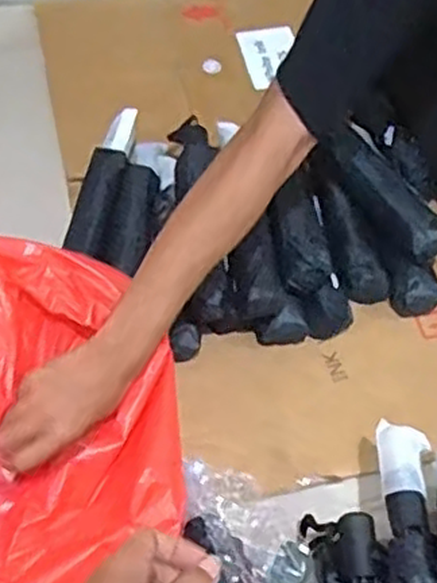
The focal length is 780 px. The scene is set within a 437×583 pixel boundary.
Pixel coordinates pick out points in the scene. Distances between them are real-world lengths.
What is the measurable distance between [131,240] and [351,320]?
278mm

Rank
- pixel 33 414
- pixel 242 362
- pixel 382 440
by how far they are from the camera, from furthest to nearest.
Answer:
pixel 242 362
pixel 382 440
pixel 33 414

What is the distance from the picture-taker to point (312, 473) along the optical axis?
831mm

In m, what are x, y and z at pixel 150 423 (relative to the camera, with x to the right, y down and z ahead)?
(-0.065, 0.126, 0.733)

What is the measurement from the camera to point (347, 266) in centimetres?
94.4

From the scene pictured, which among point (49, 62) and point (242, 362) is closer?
point (242, 362)

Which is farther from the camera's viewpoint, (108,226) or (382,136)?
(382,136)

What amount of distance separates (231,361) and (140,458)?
0.21m

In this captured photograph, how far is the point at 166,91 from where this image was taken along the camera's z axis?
115.0 cm

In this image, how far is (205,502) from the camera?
2.391 ft

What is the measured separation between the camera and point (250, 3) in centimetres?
123.5

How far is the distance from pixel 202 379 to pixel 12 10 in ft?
2.24

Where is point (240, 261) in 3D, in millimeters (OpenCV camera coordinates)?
(25, -33, 893)

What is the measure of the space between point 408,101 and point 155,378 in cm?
53.5

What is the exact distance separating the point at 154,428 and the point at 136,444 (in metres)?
0.02

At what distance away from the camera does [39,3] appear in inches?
47.87

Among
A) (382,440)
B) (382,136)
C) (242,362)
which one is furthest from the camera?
(382,136)

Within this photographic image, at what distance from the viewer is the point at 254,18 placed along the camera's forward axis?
1.22m

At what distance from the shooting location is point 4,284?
2.358 ft

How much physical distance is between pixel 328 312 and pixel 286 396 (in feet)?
0.35

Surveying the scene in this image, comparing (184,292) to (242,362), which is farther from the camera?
(242,362)

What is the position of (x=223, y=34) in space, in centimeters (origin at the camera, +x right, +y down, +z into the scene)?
(0.6, -38.2, 120.9)

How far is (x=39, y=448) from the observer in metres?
0.69
